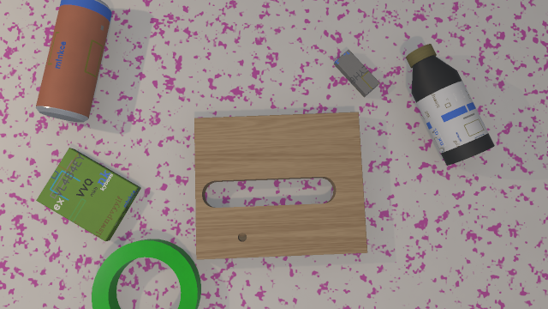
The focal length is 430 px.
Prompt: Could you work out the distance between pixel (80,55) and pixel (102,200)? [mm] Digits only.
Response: 157

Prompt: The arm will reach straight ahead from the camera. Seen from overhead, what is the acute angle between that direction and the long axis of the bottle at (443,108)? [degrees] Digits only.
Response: 24

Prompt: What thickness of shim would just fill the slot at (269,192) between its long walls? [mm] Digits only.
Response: 29

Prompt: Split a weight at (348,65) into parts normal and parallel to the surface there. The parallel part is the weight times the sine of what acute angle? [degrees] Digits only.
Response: 0

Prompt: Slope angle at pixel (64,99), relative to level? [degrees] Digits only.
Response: 25

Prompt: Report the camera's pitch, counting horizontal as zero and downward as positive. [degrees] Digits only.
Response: 83

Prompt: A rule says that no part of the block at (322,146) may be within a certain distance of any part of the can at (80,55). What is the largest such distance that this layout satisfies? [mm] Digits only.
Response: 115

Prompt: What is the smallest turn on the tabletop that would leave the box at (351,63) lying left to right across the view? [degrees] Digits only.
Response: 49

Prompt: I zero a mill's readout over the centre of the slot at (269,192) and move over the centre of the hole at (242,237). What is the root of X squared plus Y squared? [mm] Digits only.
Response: 56

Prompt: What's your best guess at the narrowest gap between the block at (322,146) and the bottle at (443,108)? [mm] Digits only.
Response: 64

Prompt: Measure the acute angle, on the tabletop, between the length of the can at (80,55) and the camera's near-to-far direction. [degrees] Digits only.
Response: 8

